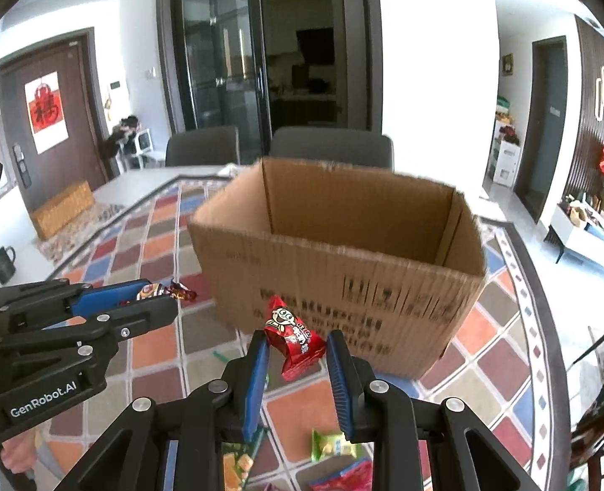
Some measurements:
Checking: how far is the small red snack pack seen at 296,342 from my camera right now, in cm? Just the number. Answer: 10.1
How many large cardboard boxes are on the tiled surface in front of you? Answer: There is one large cardboard box.
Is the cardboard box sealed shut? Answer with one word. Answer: No
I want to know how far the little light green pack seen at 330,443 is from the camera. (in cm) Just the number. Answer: 16.4
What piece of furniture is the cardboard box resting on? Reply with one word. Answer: Table
